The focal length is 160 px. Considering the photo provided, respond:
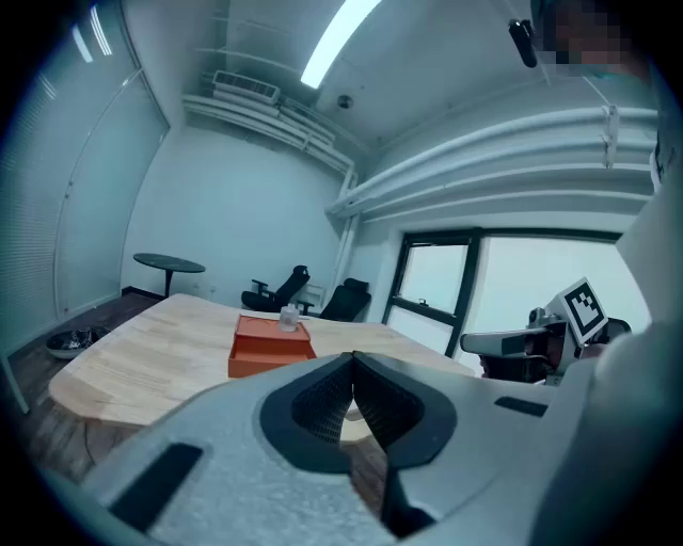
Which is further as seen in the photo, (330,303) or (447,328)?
(330,303)

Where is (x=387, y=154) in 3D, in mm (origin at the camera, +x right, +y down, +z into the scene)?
(661, -1922, 2211)

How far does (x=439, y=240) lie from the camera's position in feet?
5.32

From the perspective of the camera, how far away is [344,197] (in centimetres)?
197.9

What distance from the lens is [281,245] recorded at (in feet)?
7.39

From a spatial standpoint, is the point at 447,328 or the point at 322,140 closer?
the point at 447,328

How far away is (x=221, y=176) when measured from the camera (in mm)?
1698

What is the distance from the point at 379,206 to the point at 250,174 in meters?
1.88

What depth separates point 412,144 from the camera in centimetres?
177.8

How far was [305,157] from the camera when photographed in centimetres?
225.2

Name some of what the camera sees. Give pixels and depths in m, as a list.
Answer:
- box [269, 343]: 0.447 m

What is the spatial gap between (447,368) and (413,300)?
1.19m

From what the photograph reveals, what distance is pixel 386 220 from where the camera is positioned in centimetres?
203.0

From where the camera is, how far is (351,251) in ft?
8.39

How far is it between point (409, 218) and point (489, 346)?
1.80m

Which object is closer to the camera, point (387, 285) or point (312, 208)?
point (387, 285)

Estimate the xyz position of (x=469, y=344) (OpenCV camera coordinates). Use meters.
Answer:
(0.148, 0.087, 0.159)

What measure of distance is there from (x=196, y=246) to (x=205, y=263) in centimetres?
25.6
